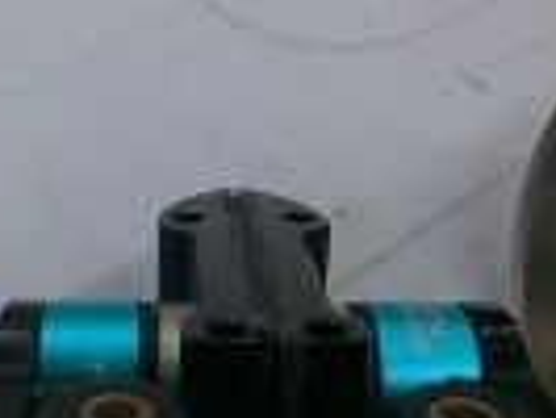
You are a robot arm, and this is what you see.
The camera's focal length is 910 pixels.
In terms of distance to the camera, which is greater: the spot at column 369, row 73 or the spot at column 323, row 340?
A: the spot at column 369, row 73
B: the spot at column 323, row 340
-> A
Which is closer: the spot at column 198, row 261, the spot at column 85, row 165?
A: the spot at column 85, row 165
B: the spot at column 198, row 261
-> B
Find the depth of the spot at column 474, row 156.
A: 21 inches
B: 3 inches
C: 11 inches
D: 5 inches
-> D
The spot at column 2, row 64 or the spot at column 215, row 328, farther from camera?
A: the spot at column 2, row 64
B: the spot at column 215, row 328
-> A
How far would I have to move to get from the spot at column 474, row 156 to the spot at column 215, row 328 in a straight line?
A: 3 inches
B: 4 inches
-> A
I'd like to know the distance between the spot at column 369, row 73 and the spot at column 323, row 340.
A: 3 inches
B: 2 inches
-> A
how far is the spot at column 85, row 165 from the spot at column 2, row 64 in real life
-> 1 inch
